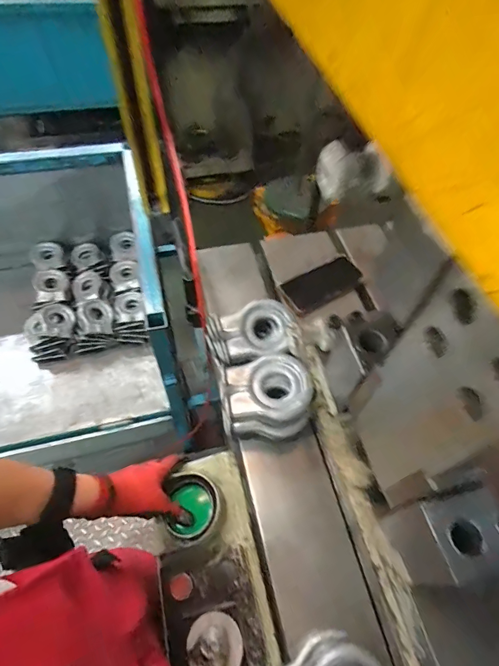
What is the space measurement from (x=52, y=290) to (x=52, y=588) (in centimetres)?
101.1

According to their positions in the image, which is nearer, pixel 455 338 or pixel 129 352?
pixel 455 338

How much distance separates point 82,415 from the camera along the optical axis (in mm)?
991

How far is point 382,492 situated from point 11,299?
1.205 meters

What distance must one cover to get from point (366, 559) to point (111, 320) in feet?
2.792

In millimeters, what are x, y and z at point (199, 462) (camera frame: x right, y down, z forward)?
(-74, 191, 572)

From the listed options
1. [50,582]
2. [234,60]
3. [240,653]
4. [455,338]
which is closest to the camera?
[50,582]

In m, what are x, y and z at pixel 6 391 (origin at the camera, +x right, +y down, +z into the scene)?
(-0.628, 0.152, 0.999)

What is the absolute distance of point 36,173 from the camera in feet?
3.121

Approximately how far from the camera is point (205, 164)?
2115 mm

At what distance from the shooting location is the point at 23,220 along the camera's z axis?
1.095 metres

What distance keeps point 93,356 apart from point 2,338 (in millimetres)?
252

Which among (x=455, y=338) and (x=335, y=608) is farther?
(x=335, y=608)

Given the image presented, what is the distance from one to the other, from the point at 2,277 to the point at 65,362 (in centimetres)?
37.6

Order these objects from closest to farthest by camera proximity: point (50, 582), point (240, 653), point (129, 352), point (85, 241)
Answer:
point (50, 582) < point (240, 653) < point (129, 352) < point (85, 241)

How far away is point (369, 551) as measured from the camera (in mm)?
468

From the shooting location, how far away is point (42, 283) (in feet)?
3.599

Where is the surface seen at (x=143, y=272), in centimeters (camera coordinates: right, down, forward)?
(-29.4, -16.7, 107.2)

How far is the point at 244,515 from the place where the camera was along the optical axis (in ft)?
1.721

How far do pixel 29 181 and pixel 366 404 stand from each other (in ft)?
3.178

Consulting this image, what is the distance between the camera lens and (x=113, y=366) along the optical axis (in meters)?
1.066

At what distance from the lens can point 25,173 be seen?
93.9cm

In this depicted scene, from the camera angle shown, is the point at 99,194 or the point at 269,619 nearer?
the point at 269,619
